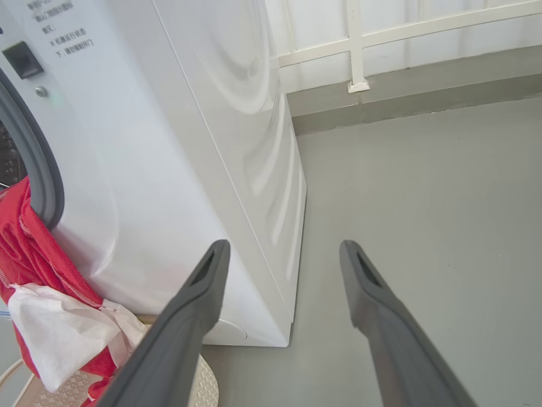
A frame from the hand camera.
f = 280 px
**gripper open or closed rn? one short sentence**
The gripper is open.

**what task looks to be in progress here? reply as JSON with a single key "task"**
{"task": "moving laundry between a front-loading washing machine and a basket"}

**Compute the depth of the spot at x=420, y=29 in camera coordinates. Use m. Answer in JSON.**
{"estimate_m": 0.84}

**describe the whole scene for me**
A white front-loading machine stands on a plain grey floor, with red and white fabric hanging from its round opening over a light-coloured basket. A white railing runs along a low grey ledge at the back. Two dark grey gripper fingers reach in from the bottom of the view.

